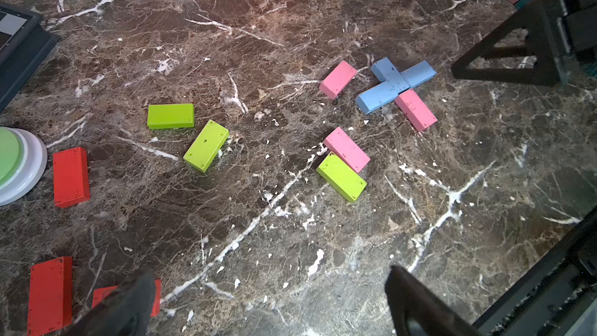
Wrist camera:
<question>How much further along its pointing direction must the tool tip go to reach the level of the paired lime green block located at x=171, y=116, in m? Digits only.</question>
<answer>0.238</answer>
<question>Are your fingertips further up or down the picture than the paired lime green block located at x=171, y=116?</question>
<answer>down</answer>
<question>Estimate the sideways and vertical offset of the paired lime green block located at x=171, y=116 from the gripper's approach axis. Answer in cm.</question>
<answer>left: 12.9, down: 2.6</answer>
